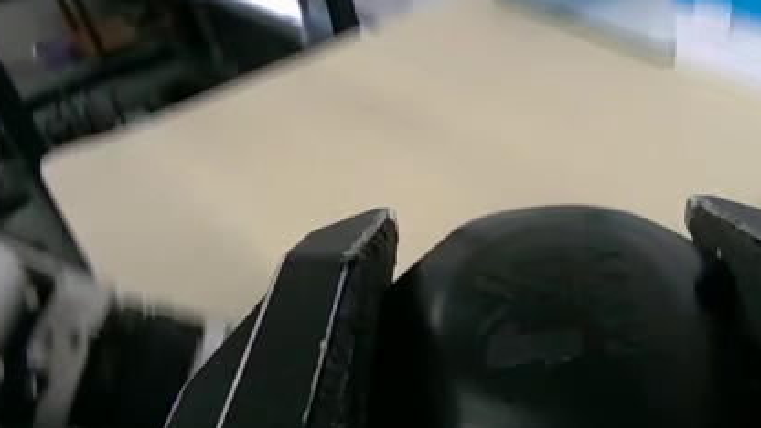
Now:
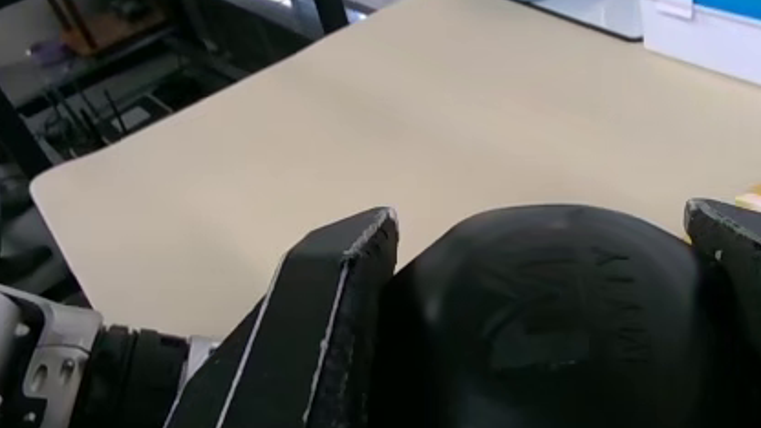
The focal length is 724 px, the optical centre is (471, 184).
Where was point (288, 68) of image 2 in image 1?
[309, 65]
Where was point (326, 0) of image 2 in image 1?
[341, 10]
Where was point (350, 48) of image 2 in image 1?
[368, 52]
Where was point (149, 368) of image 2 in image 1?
[176, 338]
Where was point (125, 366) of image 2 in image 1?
[151, 334]
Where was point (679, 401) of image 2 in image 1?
on the gripper
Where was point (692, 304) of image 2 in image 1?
on the gripper
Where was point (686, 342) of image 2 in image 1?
on the gripper
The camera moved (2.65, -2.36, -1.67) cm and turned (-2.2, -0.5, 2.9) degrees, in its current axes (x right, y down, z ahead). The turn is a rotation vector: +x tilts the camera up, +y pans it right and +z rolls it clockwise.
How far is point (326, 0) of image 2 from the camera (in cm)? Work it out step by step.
In image 1: (341, 10)
Lens distortion: small
Corrected for the turn = (341, 10) rotated by (2.2, 0.5, -2.9) degrees = (337, -13)
Disparity in y = -13 - 0 = -13 px
Pixels from centre = -13 - 184 = -197 px
Depth = (focal length * move down - pixels from centre * move ahead) / disparity = (724 * (-2.36) - (-197) * (-1.67)) / (-13) = (-1708.64 - 328.99) / (-13) = -2037.63 / (-13) = 156.7 cm
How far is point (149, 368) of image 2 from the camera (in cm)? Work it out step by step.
In image 1: (176, 338)
Lens distortion: small
Corrected for the turn = (176, 338) rotated by (2.2, 0.5, -2.9) degrees = (193, 323)
Disparity in y = 323 - 368 = -45 px
Pixels from centre = 323 - 184 = 139 px
Depth = (focal length * move down - pixels from centre * move ahead) / disparity = (724 * (-2.36) - 139 * (-1.67)) / (-45) = (-1708.64 - (-232.13)) / (-45) = -1476.51 / (-45) = 32.8 cm
